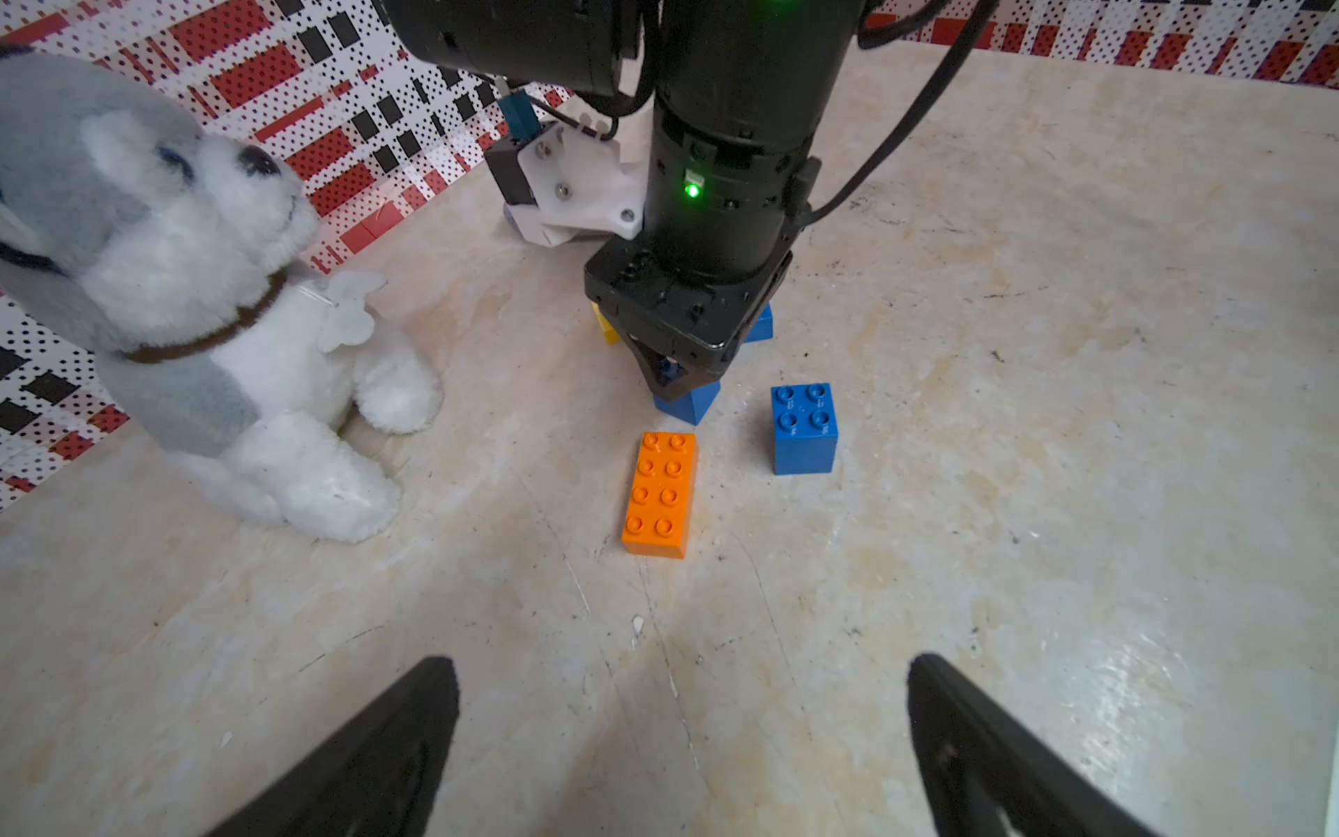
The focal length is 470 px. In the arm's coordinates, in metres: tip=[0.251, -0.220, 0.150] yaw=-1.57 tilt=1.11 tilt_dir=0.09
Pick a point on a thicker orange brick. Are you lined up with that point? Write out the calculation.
Thicker orange brick: at (667, 460)
Going straight down, the gripper lands at: (733, 735)
Error right in the image: about -0.027 m
Error up in the image: about 0.122 m
Image right, in the arm's axes = (cos(yaw), sin(yaw)) = (cos(-1.57), sin(-1.57)) = (0.001, -1.000)
Image up, in the arm's axes = (-sin(yaw), cos(yaw)) = (1.000, 0.001)
Move = error right * image right + error up * image up = -0.027 * (0.001, -1.000) + 0.122 * (1.000, 0.001) = (0.122, 0.027) m
Target = tip + move = (0.251, -0.220) + (0.122, 0.027) = (0.373, -0.193) m
Length of the move = sqrt(0.122^2 + 0.027^2) = 0.125 m
Lined up (within 0.02 m)? 0.125 >= 0.02, so no
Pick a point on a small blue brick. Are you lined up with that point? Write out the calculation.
Small blue brick: at (802, 405)
Going straight down, the gripper lands at: (733, 735)
Error right in the image: about 0.049 m
Error up in the image: about 0.135 m
Image right, in the arm's axes = (cos(yaw), sin(yaw)) = (cos(-1.57), sin(-1.57)) = (0.001, -1.000)
Image up, in the arm's axes = (-sin(yaw), cos(yaw)) = (1.000, 0.001)
Move = error right * image right + error up * image up = 0.049 * (0.001, -1.000) + 0.135 * (1.000, 0.001) = (0.135, -0.049) m
Target = tip + move = (0.251, -0.220) + (0.135, -0.049) = (0.386, -0.269) m
Length of the move = sqrt(0.135^2 + (-0.049)^2) = 0.144 m
Lined up (within 0.02 m)? 0.144 >= 0.02, so no
